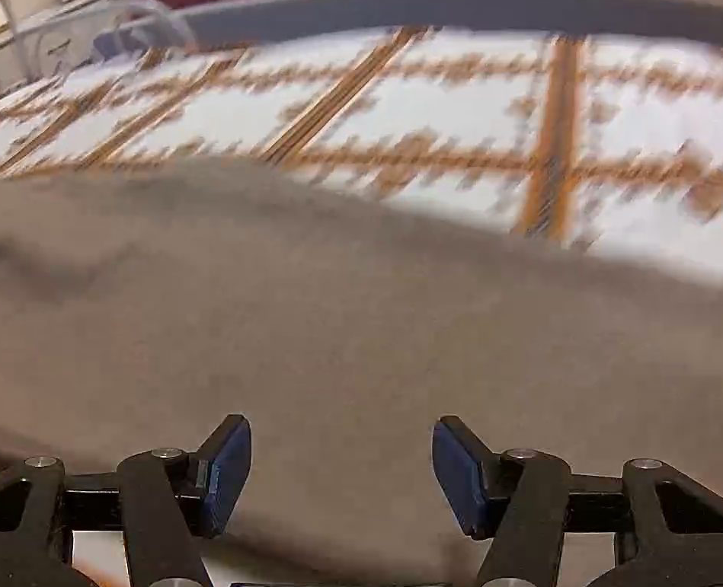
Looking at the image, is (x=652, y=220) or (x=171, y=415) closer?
(x=171, y=415)

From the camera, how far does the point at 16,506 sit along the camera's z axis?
7.2cm

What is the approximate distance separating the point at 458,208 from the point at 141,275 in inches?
7.34

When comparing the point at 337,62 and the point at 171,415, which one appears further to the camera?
the point at 337,62

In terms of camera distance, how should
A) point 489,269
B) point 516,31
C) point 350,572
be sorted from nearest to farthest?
point 350,572 → point 489,269 → point 516,31

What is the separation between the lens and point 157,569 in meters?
0.060

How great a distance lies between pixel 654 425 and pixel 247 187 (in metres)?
0.264

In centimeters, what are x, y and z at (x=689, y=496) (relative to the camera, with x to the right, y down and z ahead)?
(5.2, 3.2, 7.4)

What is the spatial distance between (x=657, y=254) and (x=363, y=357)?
16.3cm

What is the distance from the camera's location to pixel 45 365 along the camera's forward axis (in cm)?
26.5

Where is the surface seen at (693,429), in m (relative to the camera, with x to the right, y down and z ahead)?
(0.128, 0.052, 0.186)

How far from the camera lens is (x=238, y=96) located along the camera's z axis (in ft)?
1.792

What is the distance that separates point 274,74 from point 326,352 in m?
0.436

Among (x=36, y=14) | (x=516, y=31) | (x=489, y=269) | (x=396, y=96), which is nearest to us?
(x=489, y=269)

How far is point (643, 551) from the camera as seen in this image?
62 millimetres

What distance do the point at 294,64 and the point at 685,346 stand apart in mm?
525

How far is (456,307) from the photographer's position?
0.254 metres

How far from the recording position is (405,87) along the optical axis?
0.489 metres

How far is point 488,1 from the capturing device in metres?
1.016

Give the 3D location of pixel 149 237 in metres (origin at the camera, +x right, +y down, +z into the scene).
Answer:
(-0.128, -0.034, 0.326)

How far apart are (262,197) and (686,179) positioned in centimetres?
27.0

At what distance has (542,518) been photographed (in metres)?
0.073
